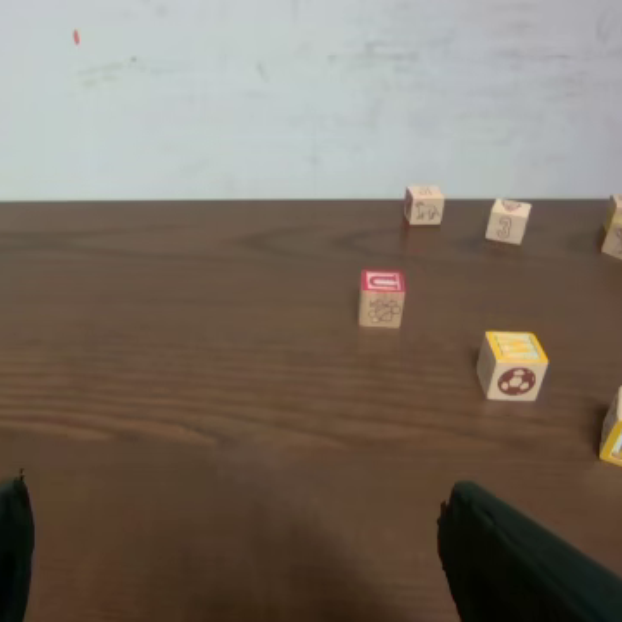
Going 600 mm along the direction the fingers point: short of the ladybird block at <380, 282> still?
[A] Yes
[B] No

B

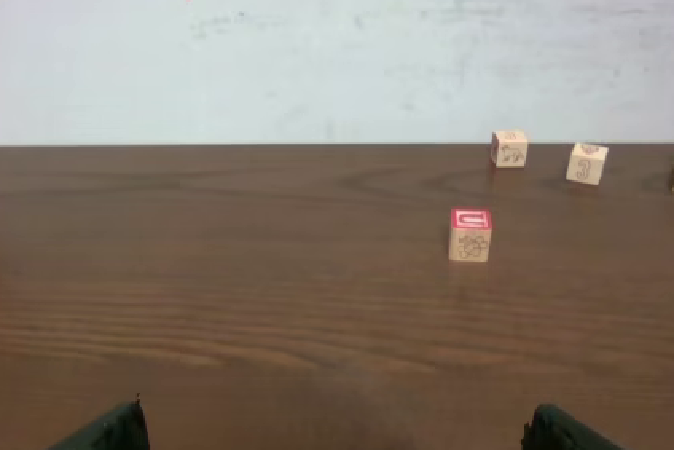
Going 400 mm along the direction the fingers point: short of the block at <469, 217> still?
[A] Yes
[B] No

B

